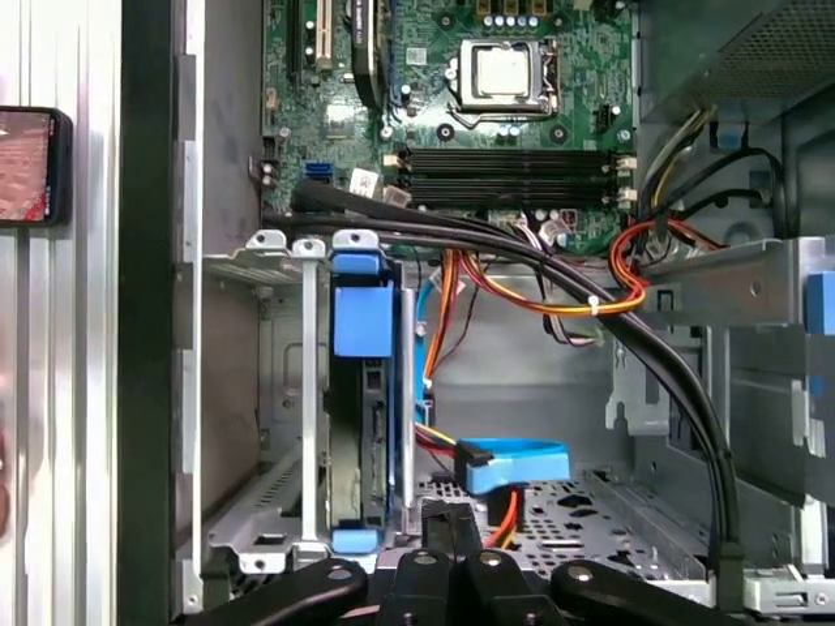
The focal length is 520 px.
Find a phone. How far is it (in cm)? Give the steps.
Pixel: (35, 133)
Edges: (36, 107), (36, 226)
Size in pixels = 226 - 107 = 119 px
Actual size ≈ 7.9 cm
Depth = focal length * actual size / size in pixels = 520 * 7.9 / 119 = 34.5 cm
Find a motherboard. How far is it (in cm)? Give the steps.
Pixel: (479, 107)
Edges: (262, 127), (632, 127)
Size in pixels = 632 - 262 = 370 px
Actual size ≈ 24.3 cm
Depth = focal length * actual size / size in pixels = 520 * 24.3 / 370 = 34.2 cm
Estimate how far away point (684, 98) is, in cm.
31.2
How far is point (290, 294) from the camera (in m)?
0.350
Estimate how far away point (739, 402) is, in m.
0.301
